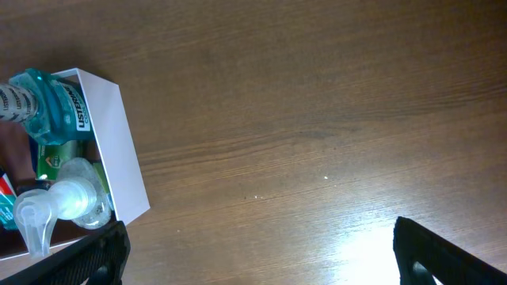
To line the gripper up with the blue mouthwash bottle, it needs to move 20.1 cm left.
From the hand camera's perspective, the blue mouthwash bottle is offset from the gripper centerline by 0.4 cm up.
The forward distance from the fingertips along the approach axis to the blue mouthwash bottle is 16.5 cm.
